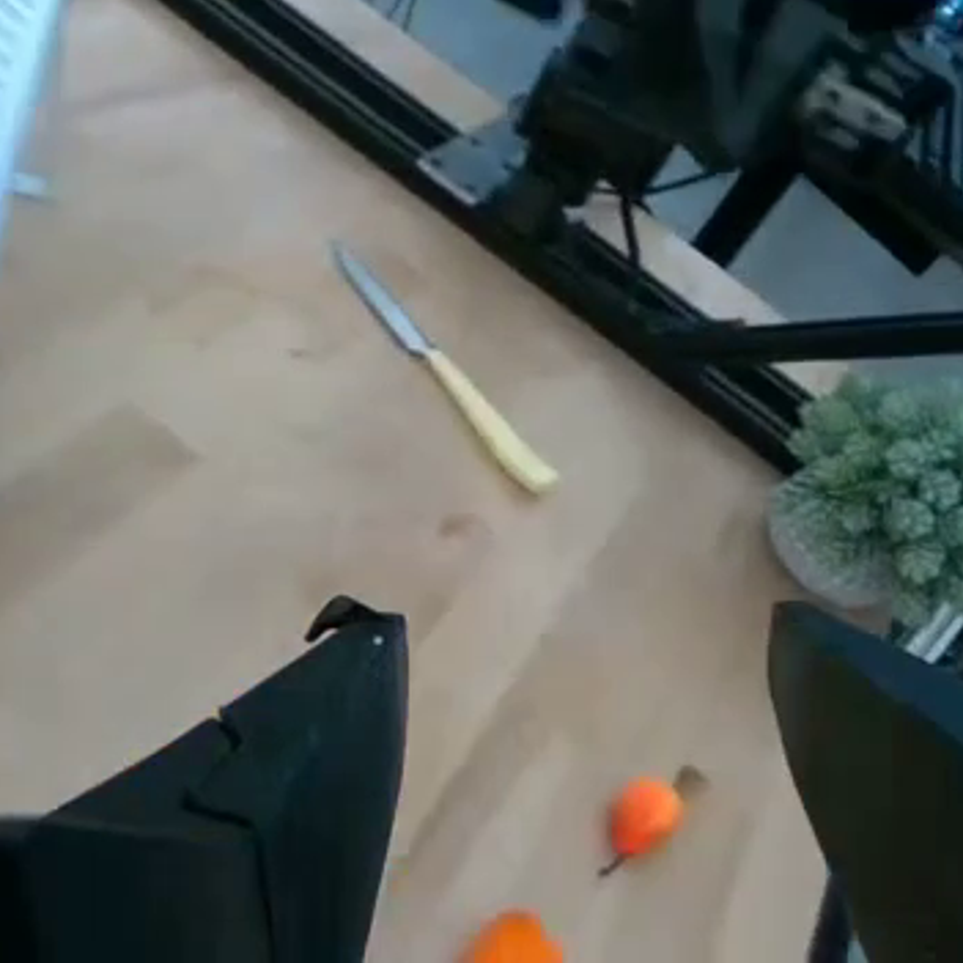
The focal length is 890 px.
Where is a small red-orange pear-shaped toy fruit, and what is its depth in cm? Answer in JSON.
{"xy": [646, 813], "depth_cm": 39.5}
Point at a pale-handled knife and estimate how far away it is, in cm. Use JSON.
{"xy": [511, 454], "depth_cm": 50.7}
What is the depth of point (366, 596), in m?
0.425
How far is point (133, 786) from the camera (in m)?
0.063
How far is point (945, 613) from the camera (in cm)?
52.7
